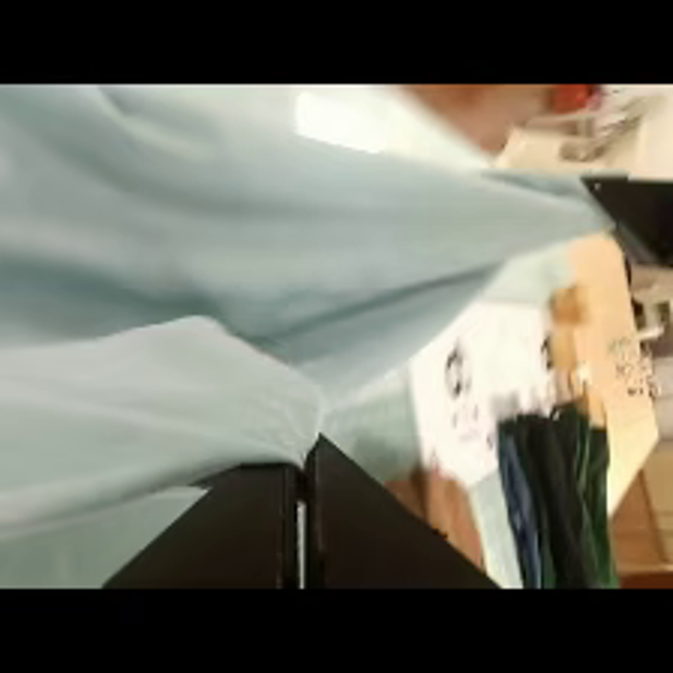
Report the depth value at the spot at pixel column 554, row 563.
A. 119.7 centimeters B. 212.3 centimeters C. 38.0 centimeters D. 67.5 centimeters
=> A.
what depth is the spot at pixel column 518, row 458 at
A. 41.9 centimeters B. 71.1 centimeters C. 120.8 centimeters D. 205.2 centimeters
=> C.
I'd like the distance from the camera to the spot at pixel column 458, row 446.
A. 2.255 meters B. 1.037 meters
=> B.
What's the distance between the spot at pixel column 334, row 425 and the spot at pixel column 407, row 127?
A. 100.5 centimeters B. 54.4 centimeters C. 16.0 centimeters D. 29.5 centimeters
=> B.
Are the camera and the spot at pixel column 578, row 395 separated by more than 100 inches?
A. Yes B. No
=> B.
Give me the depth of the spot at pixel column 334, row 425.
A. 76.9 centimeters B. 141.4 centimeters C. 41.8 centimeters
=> A.
